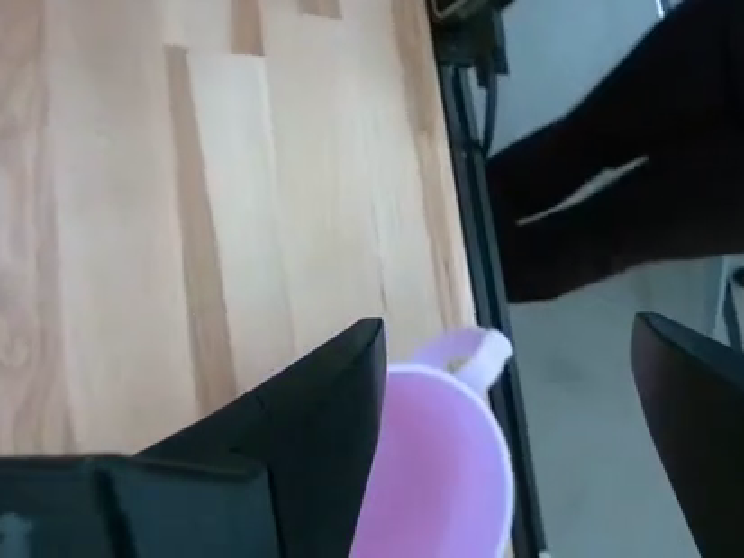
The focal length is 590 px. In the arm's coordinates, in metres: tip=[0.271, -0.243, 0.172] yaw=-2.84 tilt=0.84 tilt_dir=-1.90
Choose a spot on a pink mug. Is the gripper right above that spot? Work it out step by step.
Pink mug: pixel (438, 461)
Where the gripper would land: (251, 386)
Gap right in the image: about 0.059 m
Gap up in the image: about -0.029 m
Image right, in the arm's axes = (cos(yaw), sin(yaw)) = (cos(-2.84), sin(-2.84)) = (-0.955, -0.297)
Image up, in the arm's axes = (-sin(yaw), cos(yaw)) = (0.297, -0.955)
Move = gap right * image right + gap up * image up = 0.059 * (-0.955, -0.297) + (-0.029) * (0.297, -0.955) = (-0.065, 0.010) m
New position = tip + move = (0.271, -0.243) + (-0.065, 0.010) = (0.206, -0.233) m
Length of the move = sqrt((-0.065)^2 + 0.010^2) = 0.066 m
Lined up (within 0.02 m)? 0.066 >= 0.02, so no
